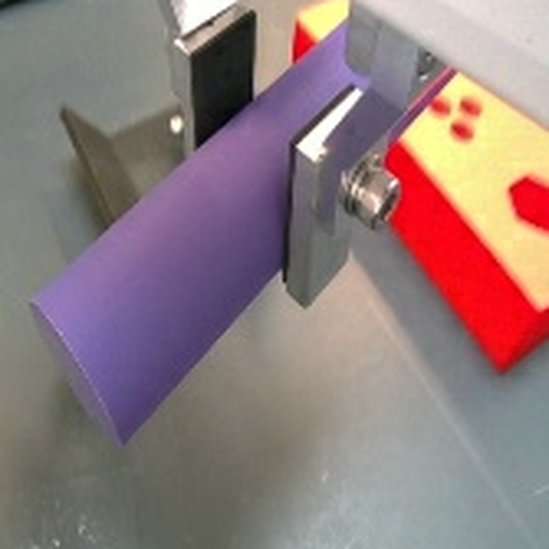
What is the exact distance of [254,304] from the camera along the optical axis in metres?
0.320

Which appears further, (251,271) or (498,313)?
(498,313)

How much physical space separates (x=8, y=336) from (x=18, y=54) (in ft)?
0.707

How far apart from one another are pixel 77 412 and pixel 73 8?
0.305m

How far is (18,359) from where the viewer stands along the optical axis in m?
0.286

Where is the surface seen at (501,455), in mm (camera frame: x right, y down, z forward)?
(124, 75, 284)

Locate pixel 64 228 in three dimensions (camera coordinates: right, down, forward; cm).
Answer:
(-14.1, -2.3, 33.5)

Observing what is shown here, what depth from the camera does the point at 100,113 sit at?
392 mm

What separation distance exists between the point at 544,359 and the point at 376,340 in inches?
3.98

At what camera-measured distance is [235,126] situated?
13.2 cm

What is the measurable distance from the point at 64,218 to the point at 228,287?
258 mm

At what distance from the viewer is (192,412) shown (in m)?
0.280

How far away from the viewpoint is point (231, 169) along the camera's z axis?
0.405 feet

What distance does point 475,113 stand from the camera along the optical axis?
1.153ft

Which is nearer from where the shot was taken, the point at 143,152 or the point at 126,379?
the point at 126,379

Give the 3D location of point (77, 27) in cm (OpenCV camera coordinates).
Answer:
(-17.1, -16.0, 44.3)

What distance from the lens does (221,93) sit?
0.459ft

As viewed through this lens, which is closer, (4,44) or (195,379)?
(195,379)

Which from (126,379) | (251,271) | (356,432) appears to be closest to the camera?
(126,379)

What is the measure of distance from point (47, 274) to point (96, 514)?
0.126 m

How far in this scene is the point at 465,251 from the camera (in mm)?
305

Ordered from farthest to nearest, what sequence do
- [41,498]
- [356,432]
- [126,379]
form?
1. [356,432]
2. [41,498]
3. [126,379]

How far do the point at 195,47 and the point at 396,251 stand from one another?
0.244 meters
